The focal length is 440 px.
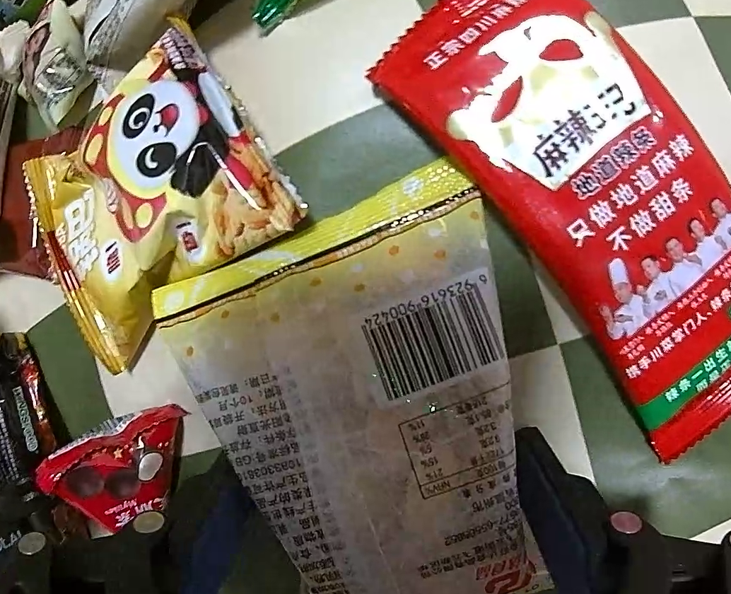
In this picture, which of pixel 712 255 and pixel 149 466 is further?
pixel 149 466

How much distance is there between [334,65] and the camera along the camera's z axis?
0.109 meters

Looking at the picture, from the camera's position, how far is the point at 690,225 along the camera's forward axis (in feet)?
0.269

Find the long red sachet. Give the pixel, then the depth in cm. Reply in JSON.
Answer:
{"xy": [592, 195], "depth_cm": 8.8}

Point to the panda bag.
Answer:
(177,173)

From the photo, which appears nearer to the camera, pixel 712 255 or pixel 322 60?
pixel 712 255

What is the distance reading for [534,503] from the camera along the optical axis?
0.086 m

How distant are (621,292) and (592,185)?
2.5 cm

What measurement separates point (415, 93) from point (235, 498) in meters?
0.105

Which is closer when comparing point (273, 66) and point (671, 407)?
point (671, 407)

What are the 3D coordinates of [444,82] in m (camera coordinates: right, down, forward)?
(0.018, -0.051, 0.094)

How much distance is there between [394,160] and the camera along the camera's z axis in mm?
106

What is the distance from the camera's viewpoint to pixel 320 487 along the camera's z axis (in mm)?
96

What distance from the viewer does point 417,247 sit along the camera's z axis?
3.54 inches

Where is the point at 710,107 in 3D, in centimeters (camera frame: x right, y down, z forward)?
(9.1, -5.3, 8.3)

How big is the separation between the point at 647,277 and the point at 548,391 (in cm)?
3.8

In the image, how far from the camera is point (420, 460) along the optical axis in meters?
0.095

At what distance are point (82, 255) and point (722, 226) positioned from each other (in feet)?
0.606

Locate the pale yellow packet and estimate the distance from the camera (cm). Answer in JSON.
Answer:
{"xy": [360, 406], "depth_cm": 9.5}

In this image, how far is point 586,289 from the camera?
9.0 cm
